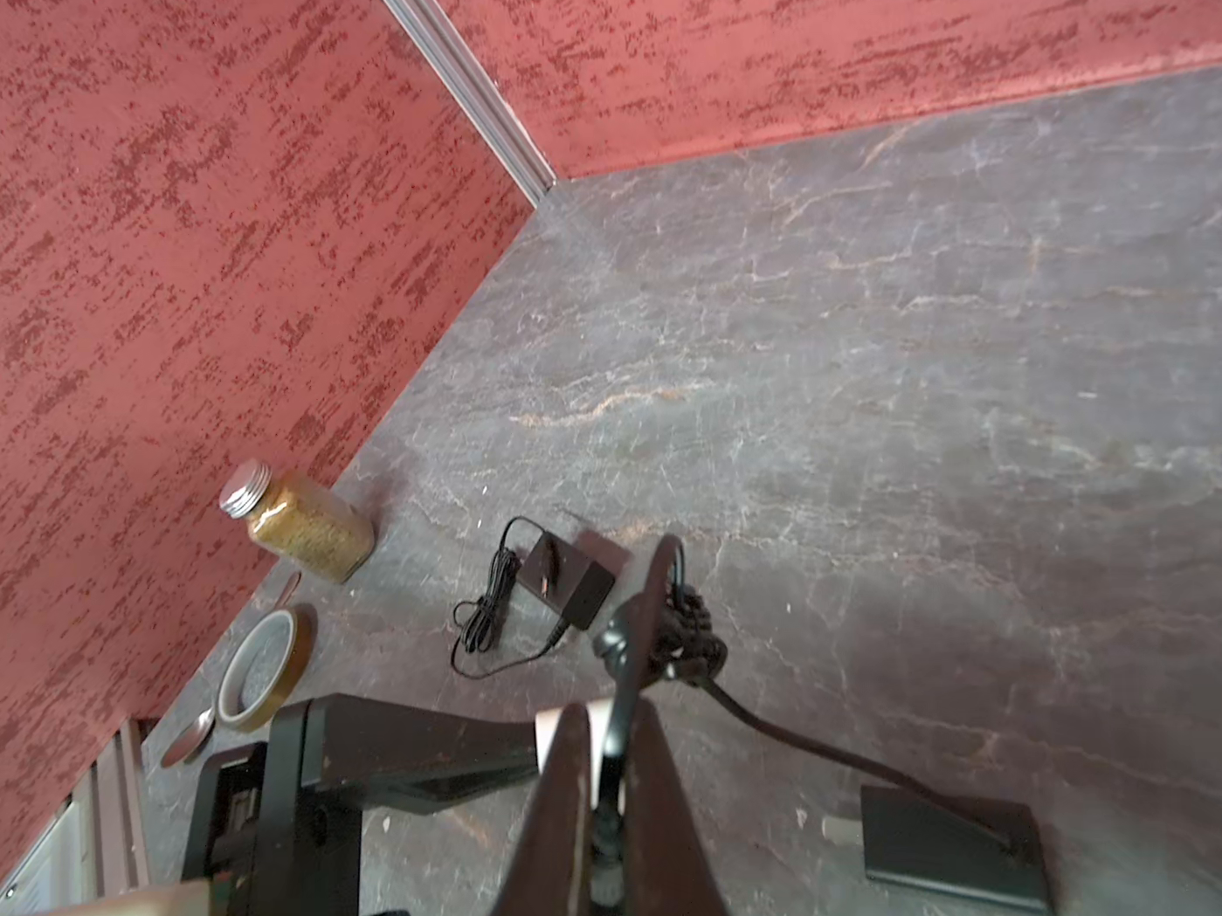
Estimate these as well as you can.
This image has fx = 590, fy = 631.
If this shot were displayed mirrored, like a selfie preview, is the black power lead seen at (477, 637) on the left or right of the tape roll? Left.
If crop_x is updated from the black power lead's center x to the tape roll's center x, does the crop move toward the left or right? Left.
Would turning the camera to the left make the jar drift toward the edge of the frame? No.
